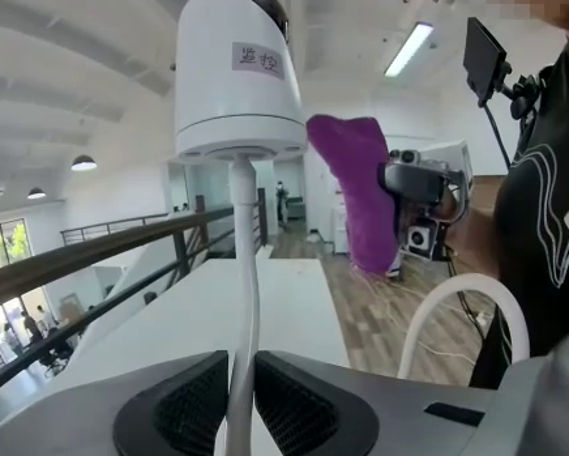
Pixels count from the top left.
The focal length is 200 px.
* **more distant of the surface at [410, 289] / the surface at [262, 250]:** The surface at [262, 250].
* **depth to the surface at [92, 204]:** 4.48 metres.
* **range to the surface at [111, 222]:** 4.51 metres.
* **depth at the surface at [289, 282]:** 0.77 metres.
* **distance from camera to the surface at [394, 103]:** 3.69 metres.
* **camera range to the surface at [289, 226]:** 7.25 metres.
